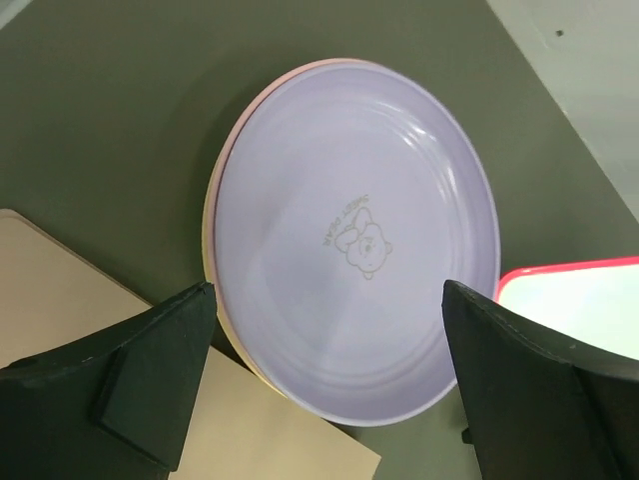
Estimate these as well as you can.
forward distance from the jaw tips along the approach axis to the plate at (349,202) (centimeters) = 8.6
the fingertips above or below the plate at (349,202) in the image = below
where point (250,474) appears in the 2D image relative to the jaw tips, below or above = below
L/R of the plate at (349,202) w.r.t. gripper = right
